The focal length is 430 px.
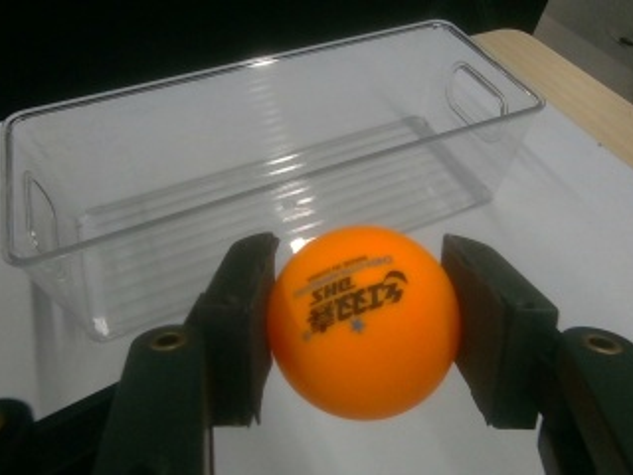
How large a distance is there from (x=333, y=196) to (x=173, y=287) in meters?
0.095

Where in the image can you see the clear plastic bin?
(226, 187)

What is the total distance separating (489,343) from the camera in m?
0.069

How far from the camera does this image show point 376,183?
0.688ft

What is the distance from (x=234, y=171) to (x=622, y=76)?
72.55 inches

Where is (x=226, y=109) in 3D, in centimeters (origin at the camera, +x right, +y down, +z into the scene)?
(-5.3, -7.6, 25.6)

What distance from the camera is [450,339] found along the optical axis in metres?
0.072

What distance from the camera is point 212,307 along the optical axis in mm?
61

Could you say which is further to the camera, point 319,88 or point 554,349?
point 319,88

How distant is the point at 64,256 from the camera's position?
16.1cm

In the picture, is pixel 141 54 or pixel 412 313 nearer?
pixel 412 313

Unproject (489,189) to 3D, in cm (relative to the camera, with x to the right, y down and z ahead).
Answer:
(10.8, -3.0, 26.6)

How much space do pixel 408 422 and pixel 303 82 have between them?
0.199m

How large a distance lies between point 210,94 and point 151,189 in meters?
0.076

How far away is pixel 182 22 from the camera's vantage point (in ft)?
3.084

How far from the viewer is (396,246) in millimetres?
72

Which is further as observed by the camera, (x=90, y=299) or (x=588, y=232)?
(x=588, y=232)

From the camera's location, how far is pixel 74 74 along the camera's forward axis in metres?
0.942

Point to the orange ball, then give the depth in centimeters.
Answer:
[364,319], 6.6 centimeters
